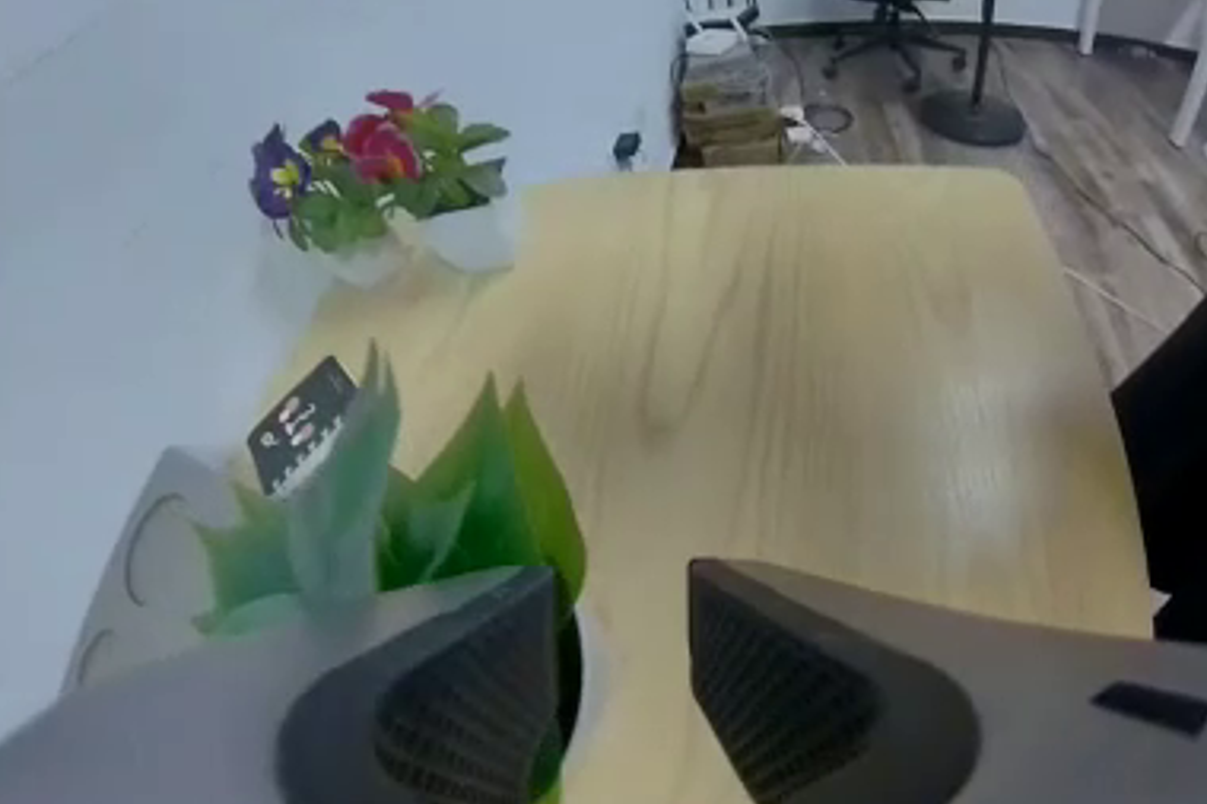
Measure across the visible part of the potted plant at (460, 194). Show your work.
Real size ≈ 13.4 cm
Edge pixels: (426, 102), (488, 269)
Apparent size = √((488 - 426)² + (269 - 102)²) = 178 px
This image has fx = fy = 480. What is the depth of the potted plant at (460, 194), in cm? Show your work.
Depth = focal length · real size / apparent size = 480 · 13.4 / 178 = 36.1 cm
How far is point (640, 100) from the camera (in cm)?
125.4
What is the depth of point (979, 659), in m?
0.045
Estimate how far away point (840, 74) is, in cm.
188.1
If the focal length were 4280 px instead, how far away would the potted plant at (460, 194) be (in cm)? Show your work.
Depth = focal length · real size / apparent size = 4280 · 13.4 / 178 = 322.2 cm
